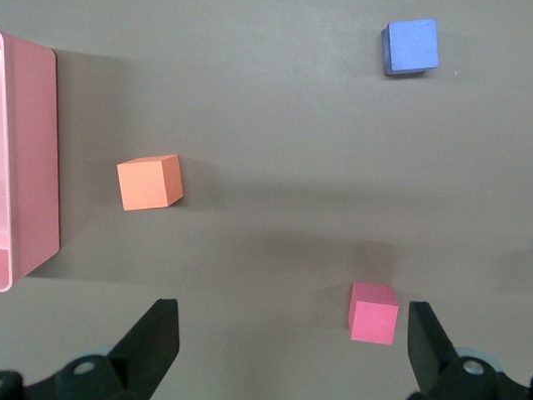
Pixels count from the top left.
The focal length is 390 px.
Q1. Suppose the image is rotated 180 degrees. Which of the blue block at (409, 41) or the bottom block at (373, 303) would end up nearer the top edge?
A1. the bottom block

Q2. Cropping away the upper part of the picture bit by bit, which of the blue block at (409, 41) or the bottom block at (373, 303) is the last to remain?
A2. the bottom block

